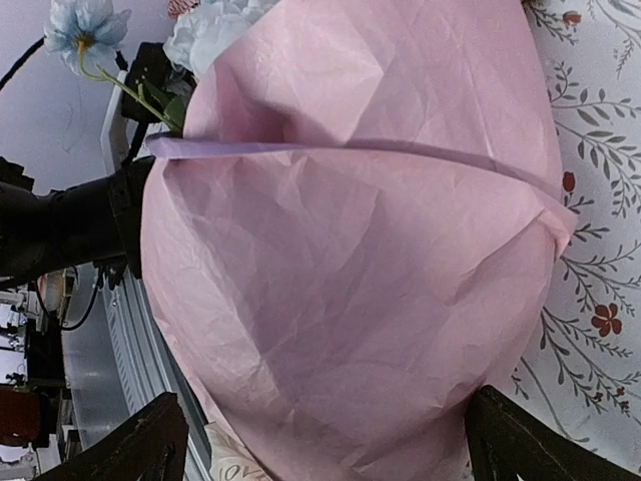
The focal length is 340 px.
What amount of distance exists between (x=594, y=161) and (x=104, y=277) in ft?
2.10

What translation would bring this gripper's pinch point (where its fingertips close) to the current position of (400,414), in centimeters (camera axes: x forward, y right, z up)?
(-1.4, 1.9, 0.7)

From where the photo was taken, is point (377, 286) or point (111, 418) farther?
point (111, 418)

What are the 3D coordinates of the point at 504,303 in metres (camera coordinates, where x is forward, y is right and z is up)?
(0.085, 0.051, -0.018)

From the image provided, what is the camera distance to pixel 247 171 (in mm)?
85

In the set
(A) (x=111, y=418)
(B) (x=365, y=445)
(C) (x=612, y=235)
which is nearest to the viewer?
(B) (x=365, y=445)

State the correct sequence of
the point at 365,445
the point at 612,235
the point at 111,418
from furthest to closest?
the point at 111,418 > the point at 612,235 > the point at 365,445

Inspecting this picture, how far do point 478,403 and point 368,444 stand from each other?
0.04m

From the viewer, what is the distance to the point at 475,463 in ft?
0.27

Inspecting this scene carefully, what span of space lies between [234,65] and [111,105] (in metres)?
0.13

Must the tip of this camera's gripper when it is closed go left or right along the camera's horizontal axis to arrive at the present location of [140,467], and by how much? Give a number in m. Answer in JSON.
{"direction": "left", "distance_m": 0.049}

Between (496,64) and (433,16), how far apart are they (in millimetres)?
23

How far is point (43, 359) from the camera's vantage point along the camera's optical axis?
2541mm

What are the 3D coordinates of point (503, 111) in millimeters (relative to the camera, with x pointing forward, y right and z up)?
(85, 52, 37)

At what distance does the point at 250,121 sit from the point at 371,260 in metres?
0.06

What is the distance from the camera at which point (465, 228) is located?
0.09 metres

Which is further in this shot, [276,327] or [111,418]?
[111,418]

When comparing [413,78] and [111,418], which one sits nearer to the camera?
[413,78]

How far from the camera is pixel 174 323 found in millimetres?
92

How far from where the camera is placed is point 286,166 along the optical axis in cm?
8.5

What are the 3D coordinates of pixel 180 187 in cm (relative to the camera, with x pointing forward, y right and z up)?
(8.4, -3.7, 1.3)

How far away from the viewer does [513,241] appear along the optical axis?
8.5 cm

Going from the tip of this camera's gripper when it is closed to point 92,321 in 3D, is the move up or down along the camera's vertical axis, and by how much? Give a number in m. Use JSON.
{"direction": "down", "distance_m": 0.097}

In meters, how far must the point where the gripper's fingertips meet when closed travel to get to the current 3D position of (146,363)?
0.33

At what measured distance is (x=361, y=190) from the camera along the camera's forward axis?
0.278 ft

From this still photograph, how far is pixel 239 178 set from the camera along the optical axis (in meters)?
0.09

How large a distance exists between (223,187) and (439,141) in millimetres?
58
